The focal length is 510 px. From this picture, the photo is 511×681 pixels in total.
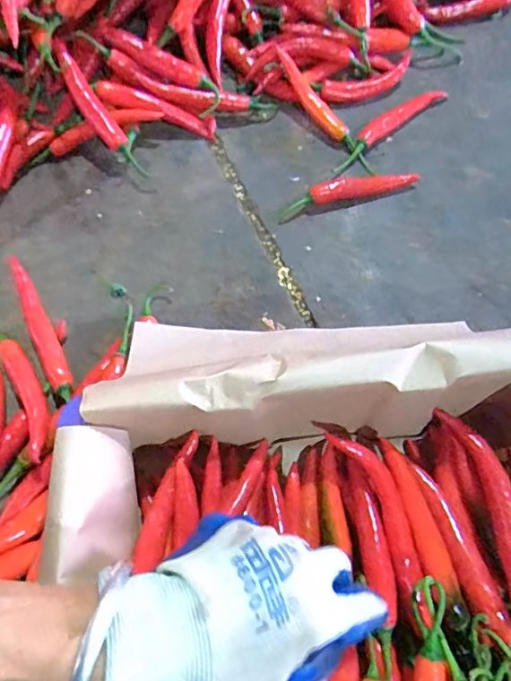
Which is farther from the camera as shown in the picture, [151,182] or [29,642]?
[151,182]

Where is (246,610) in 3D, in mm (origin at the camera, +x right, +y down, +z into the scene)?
(-5, 129, 246)

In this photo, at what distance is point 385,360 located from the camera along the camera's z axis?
1.038 feet

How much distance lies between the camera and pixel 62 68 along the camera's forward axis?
487 mm

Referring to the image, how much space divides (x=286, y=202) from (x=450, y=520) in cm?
32.5

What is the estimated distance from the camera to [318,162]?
52.6 centimetres

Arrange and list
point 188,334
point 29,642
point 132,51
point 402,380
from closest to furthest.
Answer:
1. point 29,642
2. point 402,380
3. point 188,334
4. point 132,51

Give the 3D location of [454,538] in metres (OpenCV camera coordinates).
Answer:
(0.135, 0.134, 0.348)

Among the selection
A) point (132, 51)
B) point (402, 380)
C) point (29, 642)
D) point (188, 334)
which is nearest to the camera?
point (29, 642)

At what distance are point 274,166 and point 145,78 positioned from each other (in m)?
0.155

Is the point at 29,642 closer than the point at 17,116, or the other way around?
the point at 29,642

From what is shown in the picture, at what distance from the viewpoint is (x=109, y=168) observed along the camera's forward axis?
52.4cm

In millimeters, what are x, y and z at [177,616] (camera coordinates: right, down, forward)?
(-37, 131, 243)

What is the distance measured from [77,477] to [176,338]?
6.82 inches

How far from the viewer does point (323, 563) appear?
0.273 metres

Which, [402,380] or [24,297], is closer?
[402,380]

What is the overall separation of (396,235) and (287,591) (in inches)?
13.98

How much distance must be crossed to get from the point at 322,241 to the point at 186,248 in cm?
13.2

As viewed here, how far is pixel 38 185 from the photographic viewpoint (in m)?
0.528

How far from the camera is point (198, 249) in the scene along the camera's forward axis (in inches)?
19.65

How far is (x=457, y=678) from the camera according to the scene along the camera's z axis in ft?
1.025

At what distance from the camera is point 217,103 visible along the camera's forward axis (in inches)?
20.75

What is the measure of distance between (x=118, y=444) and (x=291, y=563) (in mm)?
142
